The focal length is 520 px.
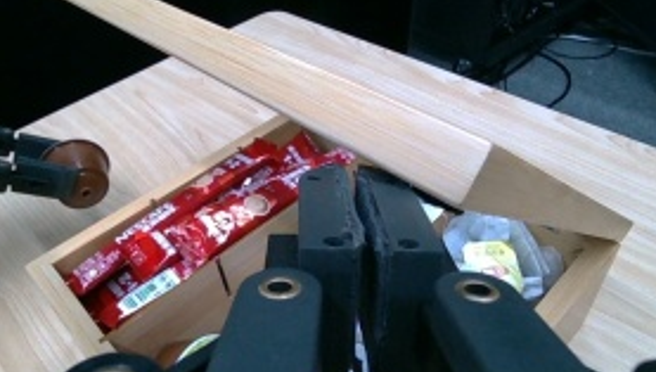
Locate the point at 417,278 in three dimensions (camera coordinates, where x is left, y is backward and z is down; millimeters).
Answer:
(-14, -78, 14)

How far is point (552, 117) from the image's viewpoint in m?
0.477

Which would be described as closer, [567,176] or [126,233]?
[126,233]

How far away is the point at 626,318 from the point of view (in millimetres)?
319

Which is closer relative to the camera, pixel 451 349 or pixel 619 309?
pixel 451 349

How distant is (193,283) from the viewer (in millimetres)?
273

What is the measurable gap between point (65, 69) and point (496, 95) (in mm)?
763

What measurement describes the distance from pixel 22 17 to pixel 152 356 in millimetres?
779

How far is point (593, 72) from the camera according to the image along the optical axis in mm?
1713

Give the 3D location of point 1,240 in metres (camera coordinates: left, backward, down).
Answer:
(0.267, -0.407, 0.044)

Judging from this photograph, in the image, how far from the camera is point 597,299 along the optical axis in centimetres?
33.0

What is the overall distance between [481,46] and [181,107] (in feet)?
4.014

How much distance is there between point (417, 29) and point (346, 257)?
1.698 m

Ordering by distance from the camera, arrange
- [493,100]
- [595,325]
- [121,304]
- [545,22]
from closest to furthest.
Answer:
1. [121,304]
2. [595,325]
3. [493,100]
4. [545,22]

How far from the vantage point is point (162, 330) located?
10.65 inches

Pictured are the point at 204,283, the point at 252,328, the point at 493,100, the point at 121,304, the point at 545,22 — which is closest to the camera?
the point at 252,328

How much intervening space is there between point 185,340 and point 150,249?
0.182ft

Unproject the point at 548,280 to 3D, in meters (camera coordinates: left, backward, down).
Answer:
(-0.117, -0.277, 0.050)

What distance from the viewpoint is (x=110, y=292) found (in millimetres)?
294

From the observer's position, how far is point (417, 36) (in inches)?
66.41

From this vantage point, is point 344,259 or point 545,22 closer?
point 344,259

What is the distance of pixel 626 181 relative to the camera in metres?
0.408

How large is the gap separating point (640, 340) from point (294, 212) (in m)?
0.217
